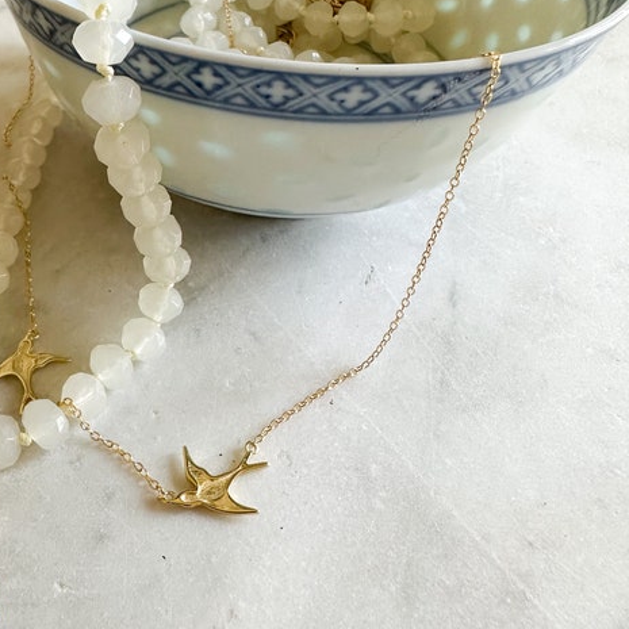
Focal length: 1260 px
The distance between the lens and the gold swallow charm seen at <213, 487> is 21 cm.
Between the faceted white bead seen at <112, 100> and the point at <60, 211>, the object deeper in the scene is the point at <60, 211>.
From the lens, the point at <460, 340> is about 24 cm away.
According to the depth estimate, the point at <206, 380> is 23 cm from the camera.
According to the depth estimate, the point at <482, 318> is 24 cm from the camera.
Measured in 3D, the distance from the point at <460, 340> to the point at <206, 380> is 5 cm.
